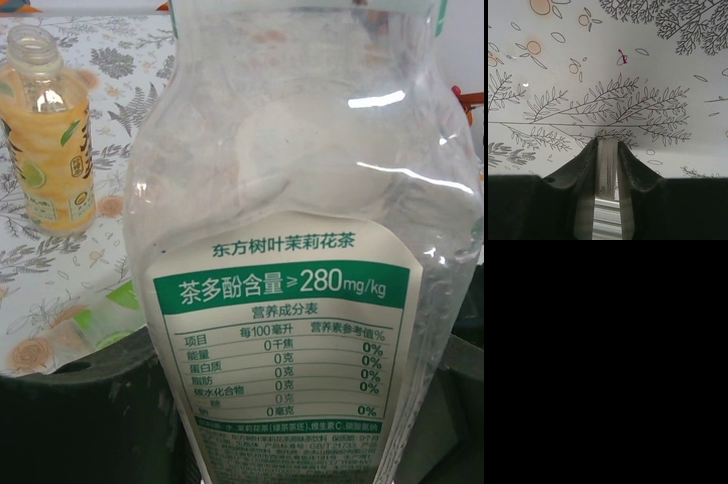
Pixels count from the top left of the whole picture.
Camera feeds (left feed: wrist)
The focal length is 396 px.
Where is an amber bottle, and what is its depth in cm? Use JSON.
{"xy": [45, 141], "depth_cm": 29.3}
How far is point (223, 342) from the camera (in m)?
0.068
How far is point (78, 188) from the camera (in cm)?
35.6
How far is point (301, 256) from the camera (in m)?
0.062
